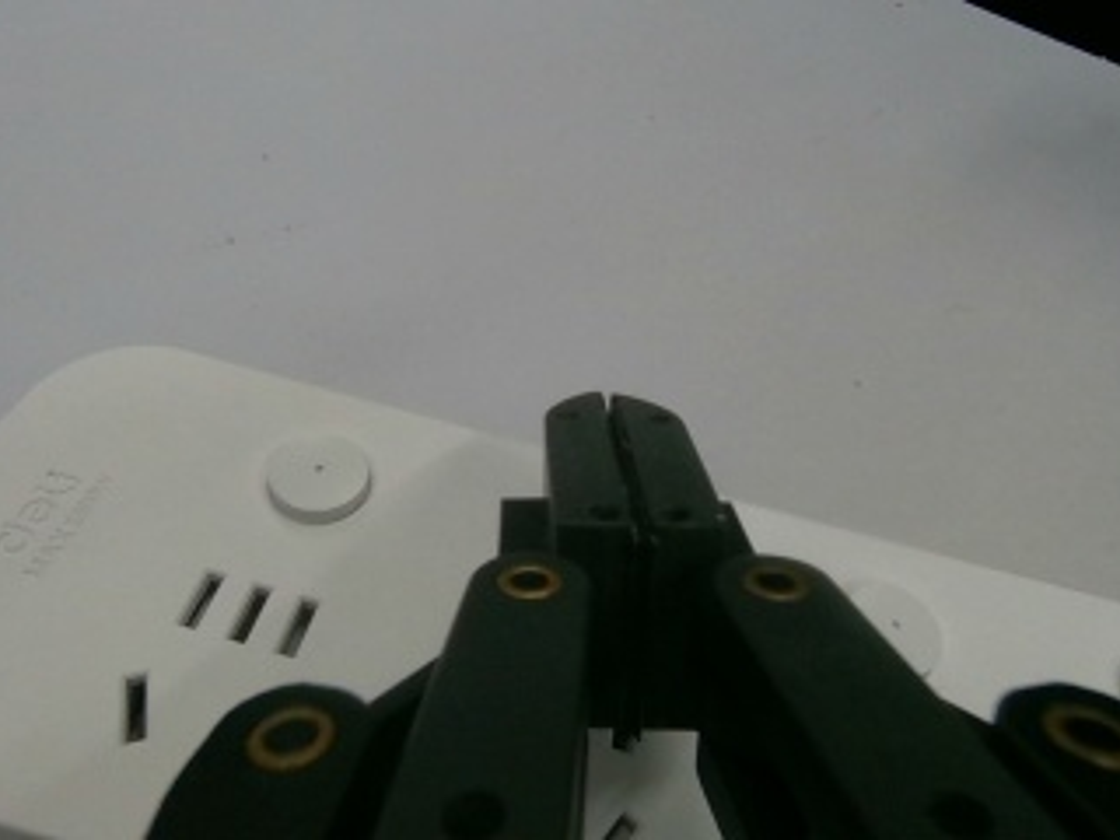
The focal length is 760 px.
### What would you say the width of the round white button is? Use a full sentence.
The round white button measures 1.4 cm across.

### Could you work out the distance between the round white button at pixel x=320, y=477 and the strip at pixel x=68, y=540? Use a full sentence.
The vector from the round white button to the strip has a length of 3.2 cm.

